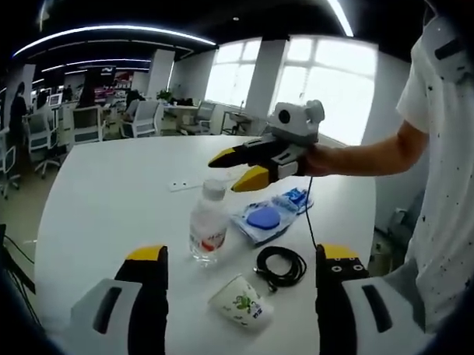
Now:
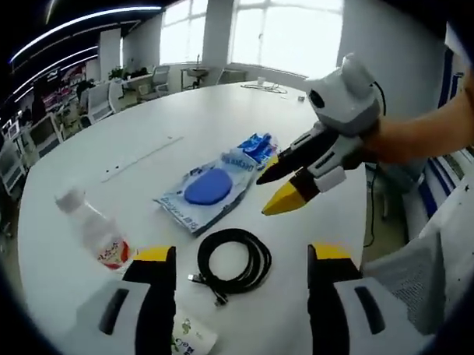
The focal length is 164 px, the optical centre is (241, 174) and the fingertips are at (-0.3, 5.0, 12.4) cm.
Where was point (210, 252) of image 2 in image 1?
[267, 257]
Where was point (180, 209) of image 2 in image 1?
[245, 228]
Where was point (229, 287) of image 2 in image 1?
[277, 281]
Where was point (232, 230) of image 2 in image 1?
[281, 248]
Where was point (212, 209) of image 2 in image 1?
[267, 232]
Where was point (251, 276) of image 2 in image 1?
[293, 275]
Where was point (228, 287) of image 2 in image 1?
[277, 281]
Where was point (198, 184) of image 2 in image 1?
[257, 214]
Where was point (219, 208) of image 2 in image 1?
[272, 232]
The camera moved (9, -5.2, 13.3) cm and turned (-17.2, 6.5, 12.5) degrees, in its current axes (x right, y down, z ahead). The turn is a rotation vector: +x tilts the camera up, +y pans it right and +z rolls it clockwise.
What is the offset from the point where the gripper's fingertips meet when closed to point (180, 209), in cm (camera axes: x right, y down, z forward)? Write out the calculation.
Same point in image 1: (245, 228)
Lens distortion: too large to triangulate
Depth by eye ~ 27.6 cm
Right of the camera ~ -10.9 cm
Down from the camera ~ 6.3 cm
From the fingertips = (right, down, depth) - fingertips = (-10.9, 6.3, 27.6) - (-0.3, 5.0, 12.4) = (-10.6, 1.3, 15.2) cm
Is that point where the fingertips would close? no
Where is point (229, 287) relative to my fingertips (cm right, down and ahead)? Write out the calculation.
Same point in image 1: (277, 281)
Lens distortion: large, but it mostly cancels out here
Corrected for the turn = (277, 281) rotated by (17.2, -6.5, -12.5) degrees = (269, 213)
Shift in y = 213 - 287 = -74 px
Pixels from centre = 213 - 174 = 39 px
Depth = (focal length * move down - pixels from centre * move ahead) / shift = (164 * (-5.2) - 39 * 13.3) / (-74) = (-852.8 - 518.7) / (-74) = -1371.5 / (-74) = 18.5 cm
Right of the camera ~ -1.7 cm
Down from the camera ~ 15.4 cm
From the fingertips = (right, down, depth) - fingertips = (-1.7, 15.4, 18.5) - (-0.3, 5.0, 12.4) = (-1.4, 10.4, 6.1) cm
Is that point where the fingertips would close? no
